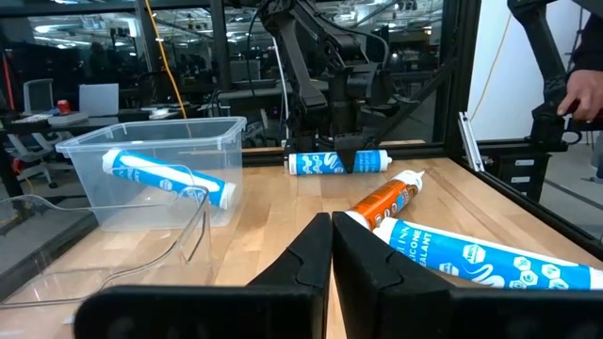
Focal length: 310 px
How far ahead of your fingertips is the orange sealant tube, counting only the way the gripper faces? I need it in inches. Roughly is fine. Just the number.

13

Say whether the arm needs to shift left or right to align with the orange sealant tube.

right

